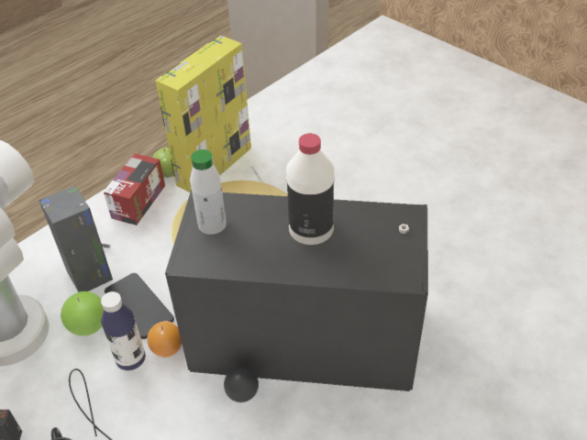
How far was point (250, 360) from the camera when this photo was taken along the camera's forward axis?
3.880 feet

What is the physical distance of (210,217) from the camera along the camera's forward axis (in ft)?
3.533

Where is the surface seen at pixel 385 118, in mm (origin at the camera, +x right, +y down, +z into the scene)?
(214, -235, 1693)

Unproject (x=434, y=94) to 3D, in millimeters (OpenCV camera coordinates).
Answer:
(338, -301, 1752)

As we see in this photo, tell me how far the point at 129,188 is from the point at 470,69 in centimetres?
91.2

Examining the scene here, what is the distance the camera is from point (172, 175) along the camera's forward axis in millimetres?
1554

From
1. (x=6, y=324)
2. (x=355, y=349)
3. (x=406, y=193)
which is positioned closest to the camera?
(x=355, y=349)

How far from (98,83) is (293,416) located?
8.149 feet

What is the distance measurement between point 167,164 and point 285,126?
0.308 metres

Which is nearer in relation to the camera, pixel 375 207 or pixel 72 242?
pixel 375 207

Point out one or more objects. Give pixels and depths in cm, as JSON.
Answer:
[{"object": "ball", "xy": [240, 384], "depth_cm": 115.0}, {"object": "phone", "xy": [140, 302], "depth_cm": 132.6}]

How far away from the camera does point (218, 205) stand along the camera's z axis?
1.069 m

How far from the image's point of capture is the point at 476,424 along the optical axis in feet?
3.764

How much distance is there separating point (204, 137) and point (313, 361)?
0.538m

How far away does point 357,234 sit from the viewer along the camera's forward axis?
109.4cm

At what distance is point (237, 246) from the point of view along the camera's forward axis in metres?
1.084

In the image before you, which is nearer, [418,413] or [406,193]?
[418,413]

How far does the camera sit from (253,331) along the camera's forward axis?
112.3cm
